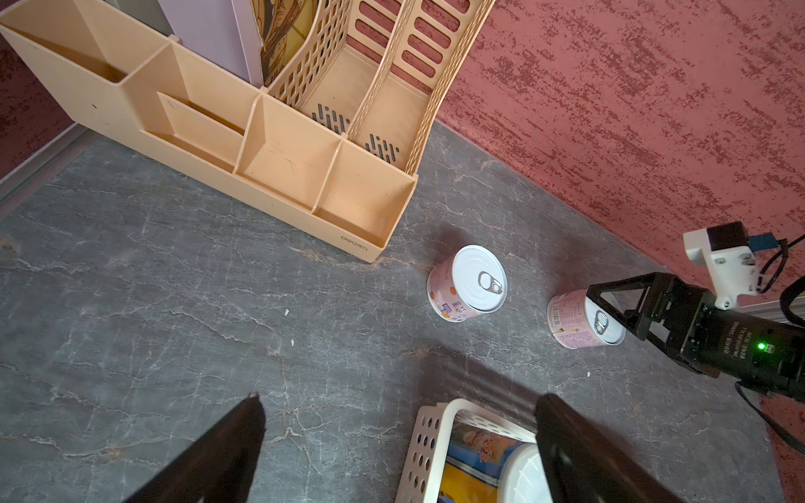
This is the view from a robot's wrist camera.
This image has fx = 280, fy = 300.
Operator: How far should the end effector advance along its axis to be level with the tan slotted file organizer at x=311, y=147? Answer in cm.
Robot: 24.2 cm
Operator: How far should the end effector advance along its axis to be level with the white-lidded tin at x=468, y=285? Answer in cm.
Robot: 20.1 cm
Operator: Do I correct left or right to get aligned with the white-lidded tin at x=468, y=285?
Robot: right
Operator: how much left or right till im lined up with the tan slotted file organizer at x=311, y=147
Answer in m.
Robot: left by 0.090 m
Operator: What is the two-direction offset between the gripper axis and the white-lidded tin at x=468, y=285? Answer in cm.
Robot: right by 7.7 cm, down by 8.7 cm
